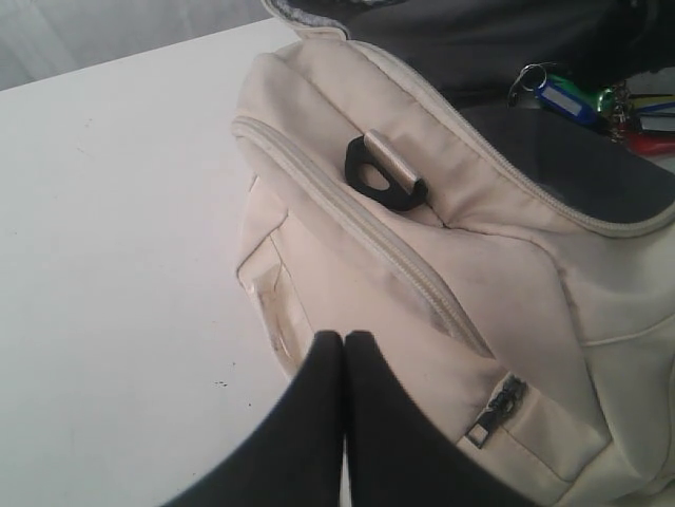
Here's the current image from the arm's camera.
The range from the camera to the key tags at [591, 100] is 38.3 cm.
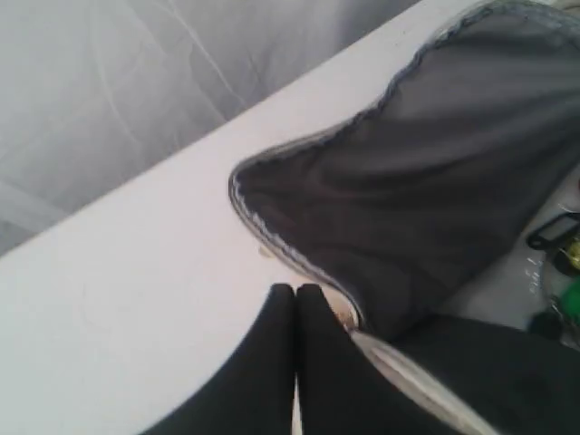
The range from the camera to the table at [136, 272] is 52.3 cm.
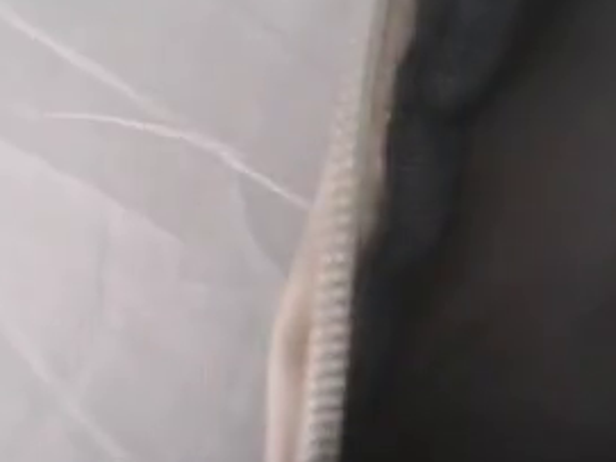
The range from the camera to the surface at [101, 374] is 50.2 cm.
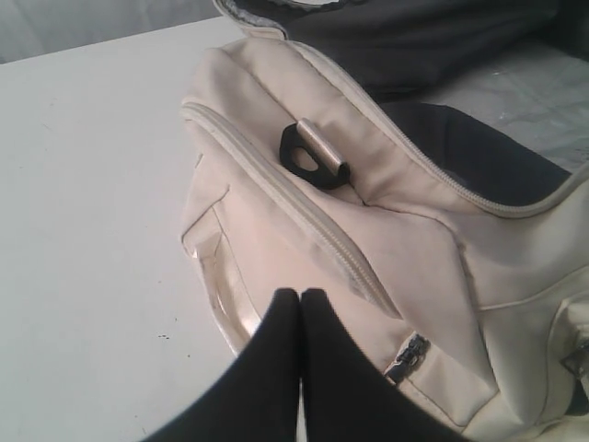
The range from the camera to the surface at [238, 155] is 23.9 cm.
